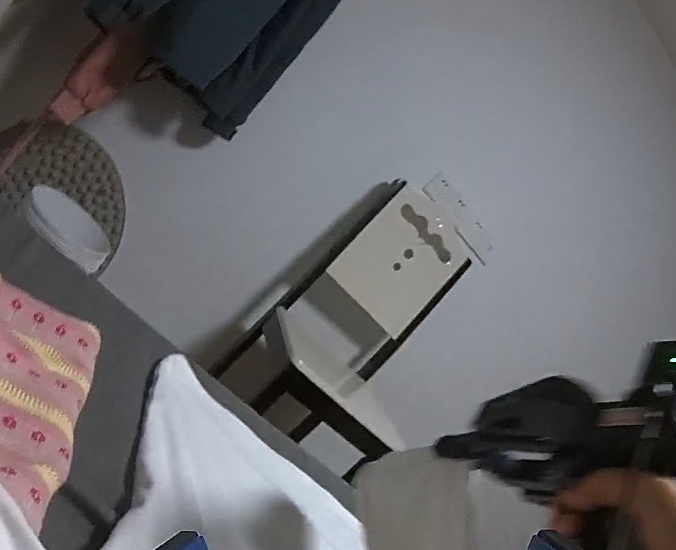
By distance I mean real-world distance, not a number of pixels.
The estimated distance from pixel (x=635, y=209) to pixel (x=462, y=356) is 0.83 m.
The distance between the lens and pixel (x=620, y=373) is 2.06 m.
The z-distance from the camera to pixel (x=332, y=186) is 1.65 m.
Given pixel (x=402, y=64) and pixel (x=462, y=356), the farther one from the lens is pixel (x=462, y=356).
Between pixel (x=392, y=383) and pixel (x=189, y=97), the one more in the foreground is pixel (x=189, y=97).
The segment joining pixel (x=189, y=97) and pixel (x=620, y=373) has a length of 1.79 m.
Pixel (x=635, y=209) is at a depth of 1.91 m.
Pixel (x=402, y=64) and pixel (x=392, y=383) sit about 0.97 m from each other.
